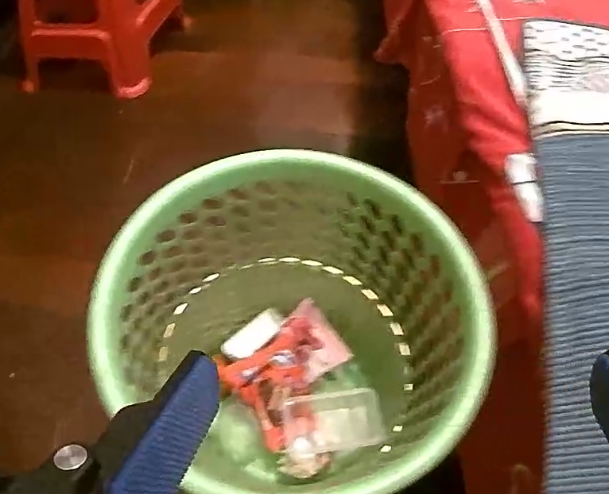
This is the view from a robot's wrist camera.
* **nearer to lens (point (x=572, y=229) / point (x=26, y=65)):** point (x=572, y=229)
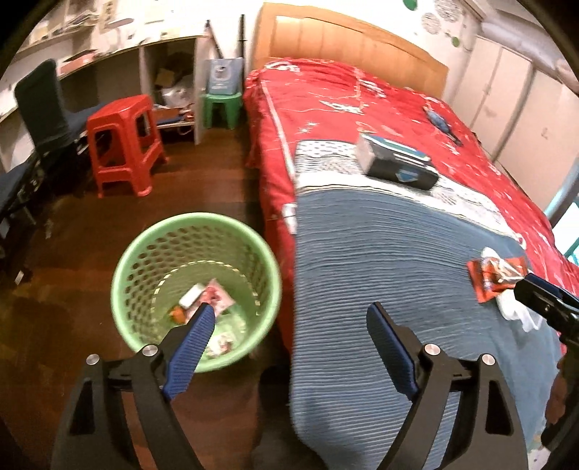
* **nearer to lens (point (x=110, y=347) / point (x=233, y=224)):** point (x=233, y=224)
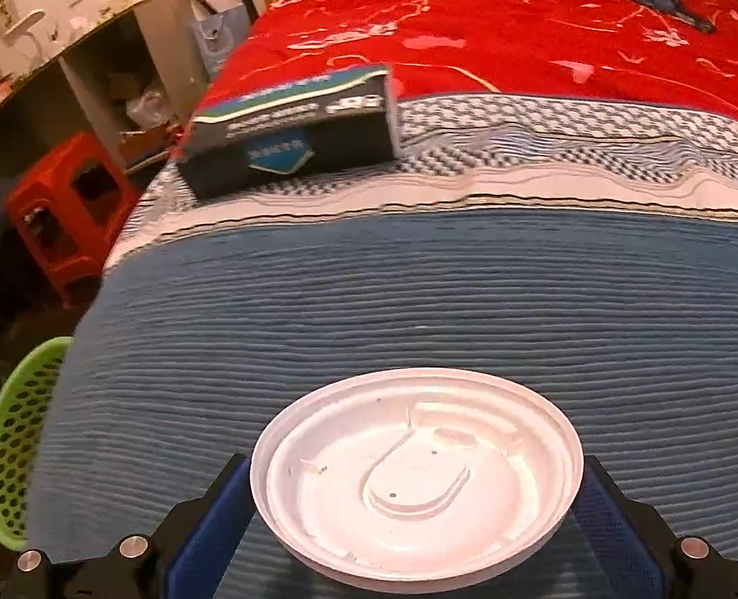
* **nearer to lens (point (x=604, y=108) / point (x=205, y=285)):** point (x=205, y=285)
